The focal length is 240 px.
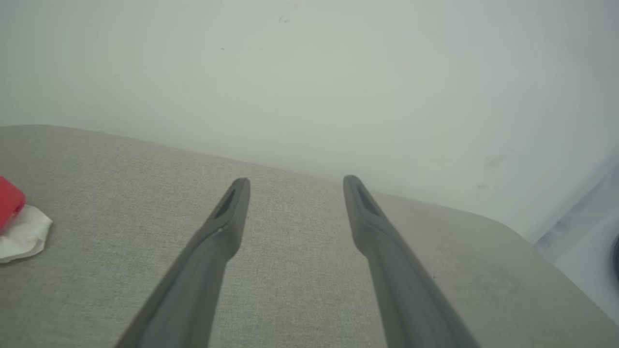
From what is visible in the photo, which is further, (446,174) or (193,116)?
(446,174)

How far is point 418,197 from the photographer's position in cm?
76.0

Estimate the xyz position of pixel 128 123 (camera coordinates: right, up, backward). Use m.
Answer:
(-0.417, 0.099, -0.541)

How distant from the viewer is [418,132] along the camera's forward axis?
64.7 cm

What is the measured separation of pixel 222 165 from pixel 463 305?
403 millimetres

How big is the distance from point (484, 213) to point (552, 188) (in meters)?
0.276

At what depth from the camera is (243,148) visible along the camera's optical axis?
604mm

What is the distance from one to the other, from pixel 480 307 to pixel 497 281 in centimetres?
9.5

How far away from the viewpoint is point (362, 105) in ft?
1.934

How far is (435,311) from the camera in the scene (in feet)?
0.171

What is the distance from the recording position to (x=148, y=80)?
503mm

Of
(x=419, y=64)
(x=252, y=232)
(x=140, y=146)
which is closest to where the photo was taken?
(x=252, y=232)

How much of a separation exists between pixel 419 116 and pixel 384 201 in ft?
0.953

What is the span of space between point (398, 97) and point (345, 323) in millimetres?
526

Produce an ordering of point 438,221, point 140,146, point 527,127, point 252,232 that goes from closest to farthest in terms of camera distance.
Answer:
point 252,232, point 140,146, point 438,221, point 527,127

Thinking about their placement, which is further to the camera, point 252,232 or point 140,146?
point 140,146

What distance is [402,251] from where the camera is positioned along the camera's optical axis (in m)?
0.067

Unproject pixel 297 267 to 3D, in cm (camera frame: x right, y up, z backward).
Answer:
(-1.2, -11.2, -26.3)

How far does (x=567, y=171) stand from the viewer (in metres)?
0.798

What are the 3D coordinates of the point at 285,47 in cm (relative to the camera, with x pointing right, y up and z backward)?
(-4.9, 25.6, -50.7)

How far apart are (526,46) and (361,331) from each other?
76.7 cm

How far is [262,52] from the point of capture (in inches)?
19.91

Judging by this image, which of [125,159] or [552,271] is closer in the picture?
[125,159]
